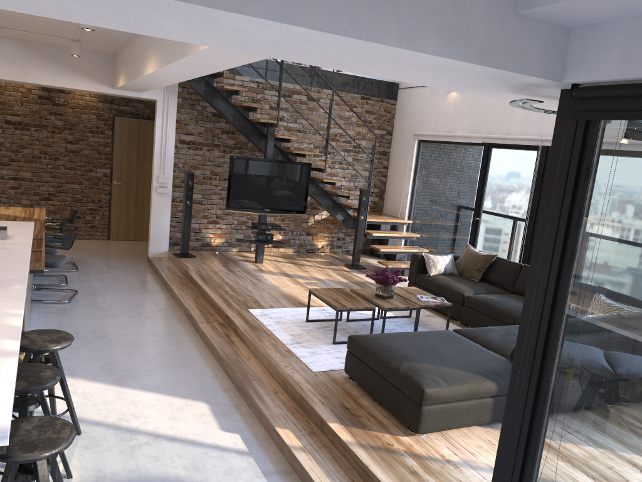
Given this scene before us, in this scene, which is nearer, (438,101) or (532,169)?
(532,169)

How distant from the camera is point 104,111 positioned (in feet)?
29.9

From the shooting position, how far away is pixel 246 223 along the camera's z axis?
28.7ft

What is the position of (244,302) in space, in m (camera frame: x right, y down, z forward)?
(-0.83, 0.58, 6.06)

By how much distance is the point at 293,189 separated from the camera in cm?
793

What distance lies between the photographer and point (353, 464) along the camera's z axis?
3.29m

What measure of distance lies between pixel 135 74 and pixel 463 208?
15.5 ft

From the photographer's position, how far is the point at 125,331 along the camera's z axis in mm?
5403

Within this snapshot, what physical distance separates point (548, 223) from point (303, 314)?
3.94 m

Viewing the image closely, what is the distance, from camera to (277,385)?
4.31m

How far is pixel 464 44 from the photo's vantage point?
5.75 ft

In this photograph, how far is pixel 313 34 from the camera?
1594mm

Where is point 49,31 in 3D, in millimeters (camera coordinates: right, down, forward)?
(-2967, -2376, 6068)

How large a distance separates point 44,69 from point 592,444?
7.46m

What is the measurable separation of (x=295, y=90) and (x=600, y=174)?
6092 mm

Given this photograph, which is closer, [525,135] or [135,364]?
[135,364]

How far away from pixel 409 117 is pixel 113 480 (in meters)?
7.43

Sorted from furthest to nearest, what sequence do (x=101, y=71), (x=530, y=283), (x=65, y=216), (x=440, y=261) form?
(x=65, y=216)
(x=101, y=71)
(x=440, y=261)
(x=530, y=283)

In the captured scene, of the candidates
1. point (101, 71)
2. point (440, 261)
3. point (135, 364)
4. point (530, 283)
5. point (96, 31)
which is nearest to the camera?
point (530, 283)

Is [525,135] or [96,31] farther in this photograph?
[525,135]

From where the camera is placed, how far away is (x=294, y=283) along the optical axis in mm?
7127

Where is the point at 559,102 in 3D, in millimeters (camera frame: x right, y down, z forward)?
(909, -560, 2119)

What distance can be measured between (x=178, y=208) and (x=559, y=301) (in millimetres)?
6854
